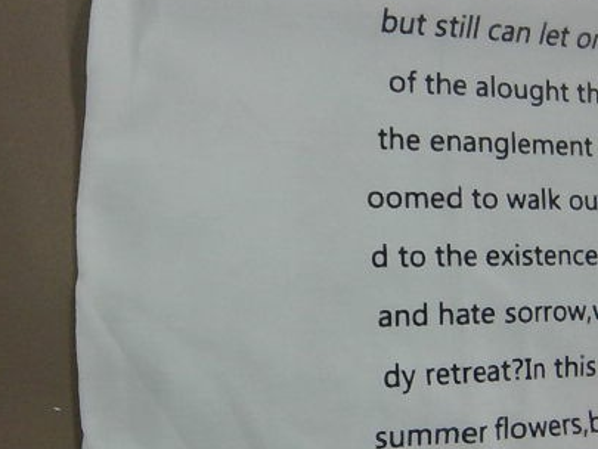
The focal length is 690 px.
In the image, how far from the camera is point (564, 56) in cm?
29.4

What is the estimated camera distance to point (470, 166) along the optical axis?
27.5cm

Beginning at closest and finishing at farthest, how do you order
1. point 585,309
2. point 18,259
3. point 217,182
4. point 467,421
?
point 18,259, point 217,182, point 467,421, point 585,309

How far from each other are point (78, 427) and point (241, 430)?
0.055 metres

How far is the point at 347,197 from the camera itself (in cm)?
25.7

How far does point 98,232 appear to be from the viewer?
0.227 meters

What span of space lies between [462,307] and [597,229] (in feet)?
0.230

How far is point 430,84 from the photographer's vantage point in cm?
27.3

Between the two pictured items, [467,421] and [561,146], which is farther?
[561,146]

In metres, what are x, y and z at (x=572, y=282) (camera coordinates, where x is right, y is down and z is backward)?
(0.110, 0.024, -0.287)

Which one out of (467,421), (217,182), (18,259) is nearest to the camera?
(18,259)

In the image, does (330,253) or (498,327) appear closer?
(330,253)

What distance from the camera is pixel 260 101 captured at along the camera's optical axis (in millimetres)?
249

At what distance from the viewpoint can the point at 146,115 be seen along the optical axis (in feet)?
0.768

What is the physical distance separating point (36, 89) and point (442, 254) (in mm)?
159

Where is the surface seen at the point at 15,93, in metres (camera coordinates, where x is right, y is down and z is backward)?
(-0.094, -0.043, -0.223)

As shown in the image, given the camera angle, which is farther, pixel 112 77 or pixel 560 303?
pixel 560 303

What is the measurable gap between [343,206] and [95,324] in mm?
99

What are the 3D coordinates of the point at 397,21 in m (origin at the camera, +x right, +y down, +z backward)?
(0.038, -0.078, -0.269)

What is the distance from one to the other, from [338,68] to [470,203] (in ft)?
0.240

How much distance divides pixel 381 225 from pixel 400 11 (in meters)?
0.083

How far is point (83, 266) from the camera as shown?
0.737 ft

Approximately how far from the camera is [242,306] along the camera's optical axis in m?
0.241
